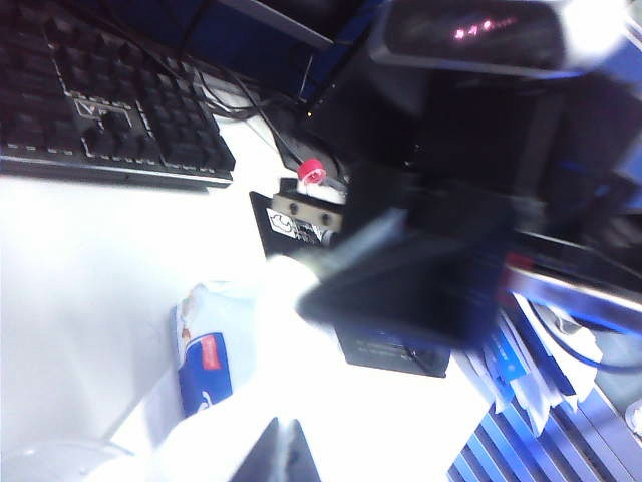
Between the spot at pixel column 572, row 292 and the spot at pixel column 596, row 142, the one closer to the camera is the spot at pixel column 572, row 292.
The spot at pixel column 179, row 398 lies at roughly 287 mm from the camera.
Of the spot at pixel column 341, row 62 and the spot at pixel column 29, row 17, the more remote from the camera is the spot at pixel column 341, row 62.
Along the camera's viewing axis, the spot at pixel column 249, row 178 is 520 mm out.
